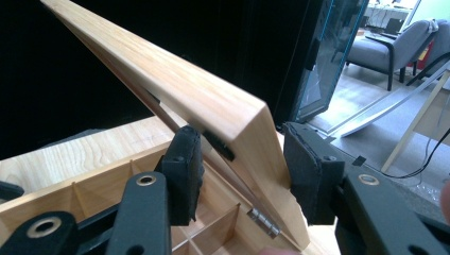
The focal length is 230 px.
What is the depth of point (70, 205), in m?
0.278
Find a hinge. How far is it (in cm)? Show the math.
Location: (263, 221)
Endpoints: (250, 209), (278, 235)
Span in the image = √((278 − 250)² + (235 − 209)²) = 38 px
Actual span ≈ 4.0 cm
Distance from the camera = focal length × actual span / span in the image = 230 × 4.0 / 38 = 24.2 cm
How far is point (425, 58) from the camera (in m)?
2.832
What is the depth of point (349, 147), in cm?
170.5
